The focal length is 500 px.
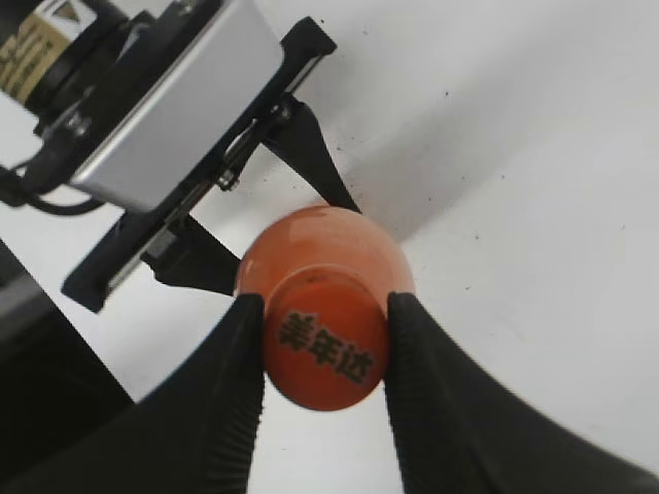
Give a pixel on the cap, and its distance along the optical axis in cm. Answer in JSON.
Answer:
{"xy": [324, 349], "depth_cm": 11.2}

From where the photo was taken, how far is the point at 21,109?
0.342 meters

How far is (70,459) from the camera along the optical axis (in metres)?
0.063

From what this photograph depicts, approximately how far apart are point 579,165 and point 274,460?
29.6 cm

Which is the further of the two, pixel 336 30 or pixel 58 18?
pixel 336 30

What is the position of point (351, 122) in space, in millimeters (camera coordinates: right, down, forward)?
(14, -73, 350)

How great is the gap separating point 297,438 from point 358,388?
273mm

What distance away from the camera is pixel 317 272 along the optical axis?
12.3 centimetres

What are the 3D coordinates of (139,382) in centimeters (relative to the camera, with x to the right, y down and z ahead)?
(-13.4, 10.8, 35.6)

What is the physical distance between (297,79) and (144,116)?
0.357 ft

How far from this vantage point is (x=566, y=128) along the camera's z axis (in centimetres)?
34.9

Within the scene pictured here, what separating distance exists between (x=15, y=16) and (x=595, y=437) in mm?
411

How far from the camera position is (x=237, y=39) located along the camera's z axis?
5.52 inches

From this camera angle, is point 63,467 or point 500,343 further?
point 500,343

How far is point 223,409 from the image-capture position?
0.077 metres

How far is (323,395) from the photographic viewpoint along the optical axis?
0.112 metres

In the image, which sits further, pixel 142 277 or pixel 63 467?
pixel 142 277

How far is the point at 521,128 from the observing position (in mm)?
349
